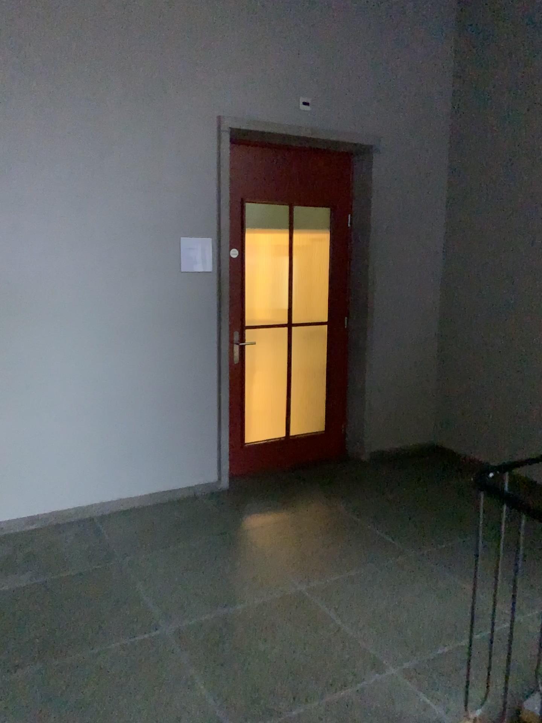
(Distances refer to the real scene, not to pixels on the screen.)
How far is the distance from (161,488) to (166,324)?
42.2 inches

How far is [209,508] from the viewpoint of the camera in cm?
382

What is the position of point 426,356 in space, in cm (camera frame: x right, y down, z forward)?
(128, 2, 490)

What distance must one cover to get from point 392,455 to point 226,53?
3161mm

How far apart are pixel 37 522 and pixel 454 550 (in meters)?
2.38

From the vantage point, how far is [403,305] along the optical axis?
4746 mm

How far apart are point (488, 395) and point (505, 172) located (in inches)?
63.6

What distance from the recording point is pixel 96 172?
3.44m

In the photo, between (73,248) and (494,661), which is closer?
(494,661)

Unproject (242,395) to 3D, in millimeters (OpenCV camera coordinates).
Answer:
(-195, 301, 4328)

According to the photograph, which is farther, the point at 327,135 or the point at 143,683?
the point at 327,135

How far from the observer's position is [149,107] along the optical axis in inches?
139

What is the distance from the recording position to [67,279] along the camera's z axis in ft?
11.3

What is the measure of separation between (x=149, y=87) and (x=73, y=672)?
3034mm

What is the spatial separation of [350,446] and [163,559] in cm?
196

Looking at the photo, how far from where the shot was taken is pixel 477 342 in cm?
458

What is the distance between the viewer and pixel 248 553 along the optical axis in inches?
128

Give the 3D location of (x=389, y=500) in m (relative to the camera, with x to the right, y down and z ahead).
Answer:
(0.79, 0.97, 3.98)

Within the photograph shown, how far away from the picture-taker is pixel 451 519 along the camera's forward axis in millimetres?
3664

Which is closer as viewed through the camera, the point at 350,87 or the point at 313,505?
the point at 313,505

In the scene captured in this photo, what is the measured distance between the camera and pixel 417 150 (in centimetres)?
458

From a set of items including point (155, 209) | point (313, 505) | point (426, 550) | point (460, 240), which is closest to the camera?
point (426, 550)

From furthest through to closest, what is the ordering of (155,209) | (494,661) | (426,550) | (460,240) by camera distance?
1. (460,240)
2. (155,209)
3. (426,550)
4. (494,661)
